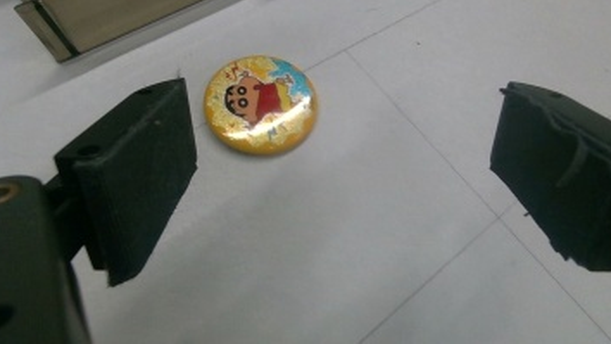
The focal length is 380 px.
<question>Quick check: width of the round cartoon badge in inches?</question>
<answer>1.7</answer>
